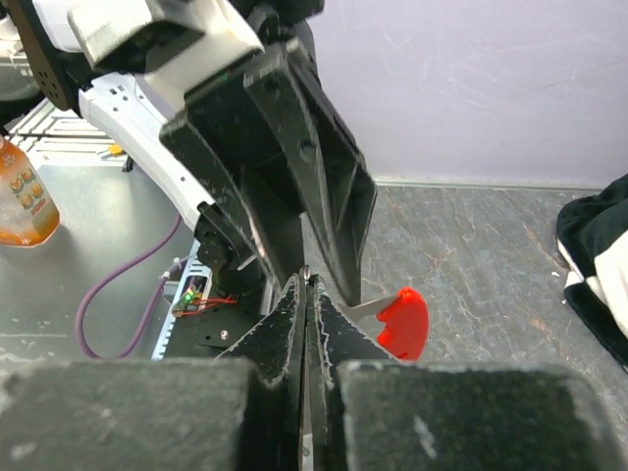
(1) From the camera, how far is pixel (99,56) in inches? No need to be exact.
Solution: 7
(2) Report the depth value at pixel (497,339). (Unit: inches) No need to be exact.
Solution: 20
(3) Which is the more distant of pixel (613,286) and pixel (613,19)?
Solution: pixel (613,19)
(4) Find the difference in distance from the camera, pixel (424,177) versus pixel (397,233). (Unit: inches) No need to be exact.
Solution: 4
